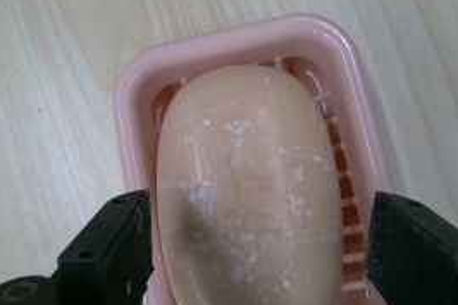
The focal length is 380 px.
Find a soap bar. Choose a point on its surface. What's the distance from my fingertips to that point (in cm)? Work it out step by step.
Where the fingertips would meet: at (252, 209), depth ≈ 11.2 cm
Soap bar: at (250, 223), depth ≈ 11.1 cm
Forward = object depth − fingertip depth = 11.1 − 11.2 = -0.1 cm
Right of the fingertips ≈ -0.1 cm
Down from the fingertips ≈ 0.4 cm
Straight-line distance = √(forward² + right² + down²) = √((-0.1)² + (-0.1)² + 0.4²) = 0.4 cm
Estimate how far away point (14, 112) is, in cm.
16.5
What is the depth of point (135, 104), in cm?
12.9
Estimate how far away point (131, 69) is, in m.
0.129
